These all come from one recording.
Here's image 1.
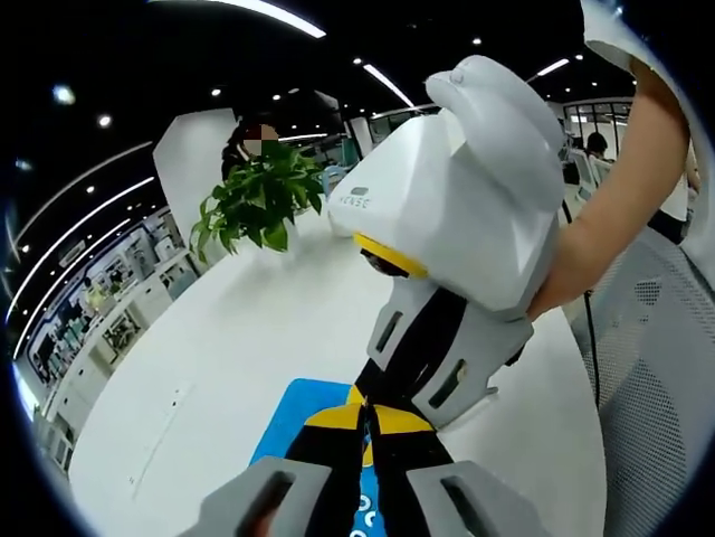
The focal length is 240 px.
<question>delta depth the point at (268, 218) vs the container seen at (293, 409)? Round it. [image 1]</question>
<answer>29 cm</answer>
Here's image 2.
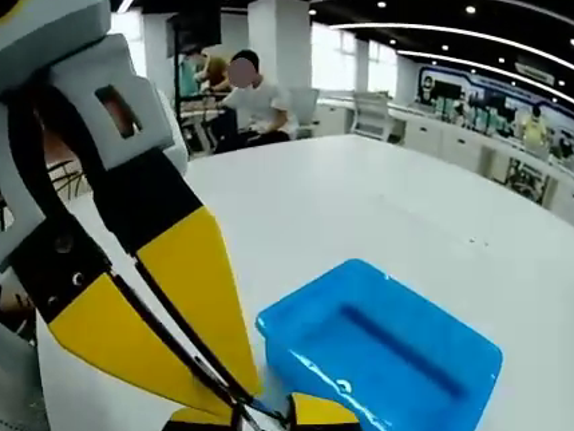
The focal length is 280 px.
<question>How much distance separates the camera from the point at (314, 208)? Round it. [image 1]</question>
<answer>58 cm</answer>
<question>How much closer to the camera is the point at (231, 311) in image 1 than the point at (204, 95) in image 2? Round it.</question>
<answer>119 cm</answer>
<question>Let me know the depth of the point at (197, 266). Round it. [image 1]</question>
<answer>272 cm</answer>
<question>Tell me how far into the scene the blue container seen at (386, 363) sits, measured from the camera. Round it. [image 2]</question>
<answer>21 cm</answer>
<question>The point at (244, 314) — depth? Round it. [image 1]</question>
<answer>46 cm</answer>
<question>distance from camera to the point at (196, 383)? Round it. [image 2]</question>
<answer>6 cm</answer>
